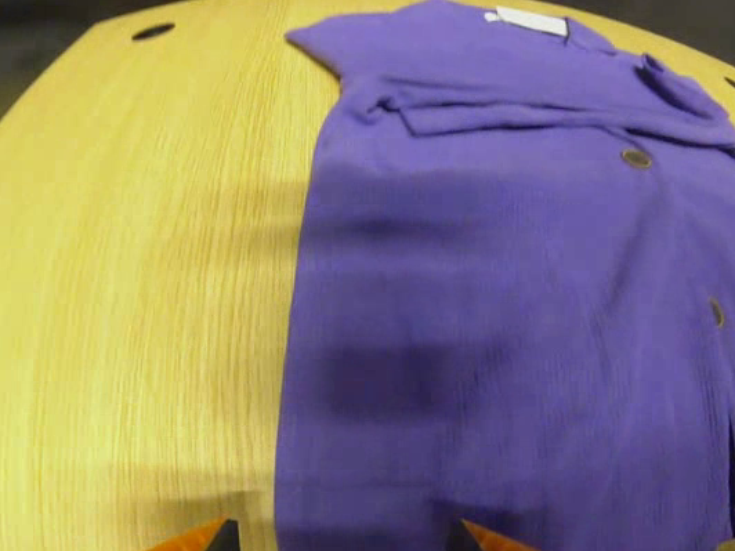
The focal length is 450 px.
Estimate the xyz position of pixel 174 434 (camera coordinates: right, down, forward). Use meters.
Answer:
(-0.093, 0.083, 0.184)

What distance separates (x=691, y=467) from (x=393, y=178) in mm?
237

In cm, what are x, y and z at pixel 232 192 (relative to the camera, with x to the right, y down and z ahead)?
(-8.0, -6.0, 25.7)

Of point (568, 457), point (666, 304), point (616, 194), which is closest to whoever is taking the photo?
point (568, 457)

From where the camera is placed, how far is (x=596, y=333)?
199 millimetres

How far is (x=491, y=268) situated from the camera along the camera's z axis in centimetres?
22.0

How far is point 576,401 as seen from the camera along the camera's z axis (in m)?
0.181

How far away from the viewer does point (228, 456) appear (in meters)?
0.179

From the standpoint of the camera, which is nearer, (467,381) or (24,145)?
(467,381)

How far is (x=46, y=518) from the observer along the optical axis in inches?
6.08

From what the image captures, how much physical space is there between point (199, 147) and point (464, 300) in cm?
20.9

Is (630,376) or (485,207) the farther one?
(485,207)

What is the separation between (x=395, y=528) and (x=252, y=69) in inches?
14.81

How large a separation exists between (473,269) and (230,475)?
0.537 feet

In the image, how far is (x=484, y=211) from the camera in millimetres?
237

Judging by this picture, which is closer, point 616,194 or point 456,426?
point 456,426

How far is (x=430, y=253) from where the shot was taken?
224 mm

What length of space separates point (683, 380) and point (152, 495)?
0.913 ft

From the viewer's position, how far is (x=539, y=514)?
0.502ft

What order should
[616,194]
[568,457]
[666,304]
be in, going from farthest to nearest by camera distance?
[616,194] → [666,304] → [568,457]

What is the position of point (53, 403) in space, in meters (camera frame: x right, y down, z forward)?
(-0.173, 0.071, 0.189)

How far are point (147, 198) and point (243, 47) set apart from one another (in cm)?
20.8

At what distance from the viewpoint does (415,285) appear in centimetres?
21.5
